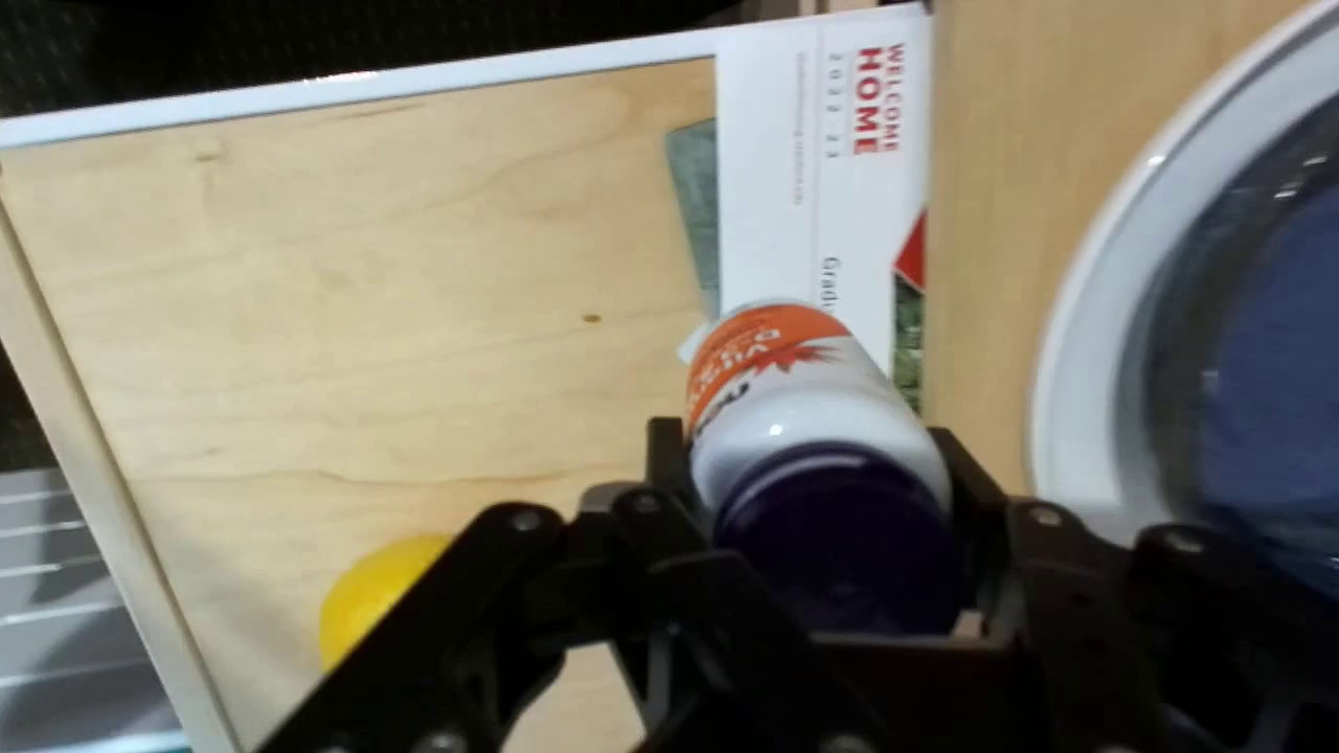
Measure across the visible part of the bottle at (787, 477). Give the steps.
Physical size ≈ 4.5 cm
Opposite edges: (698, 491), (938, 454)
Size in pixels = √((938 - 698)² + (491 - 454)²) = 243 px
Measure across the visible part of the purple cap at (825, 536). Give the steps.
Physical size ≈ 4.1 cm
Opposite edges: (715, 530), (957, 544)
Size in pixels = √((957 - 715)² + (544 - 530)²) = 242 px
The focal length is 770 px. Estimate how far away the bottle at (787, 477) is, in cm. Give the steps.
Distance = focal length · physical size / size in pixels = 770 · 4.5 / 243 = 14.3 cm
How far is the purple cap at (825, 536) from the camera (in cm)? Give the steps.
Distance = focal length · physical size / size in pixels = 770 · 4.1 / 242 = 13.0 cm
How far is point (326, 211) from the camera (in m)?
0.272
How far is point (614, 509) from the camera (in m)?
0.124
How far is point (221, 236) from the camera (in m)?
0.272
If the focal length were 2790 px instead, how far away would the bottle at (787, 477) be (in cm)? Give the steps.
Distance = focal length · physical size / size in pixels = 2790 · 4.5 / 243 = 51.7 cm
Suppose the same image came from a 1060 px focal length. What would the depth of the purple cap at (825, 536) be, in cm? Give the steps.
Distance = focal length · physical size / size in pixels = 1060 · 4.1 / 242 = 18.0 cm
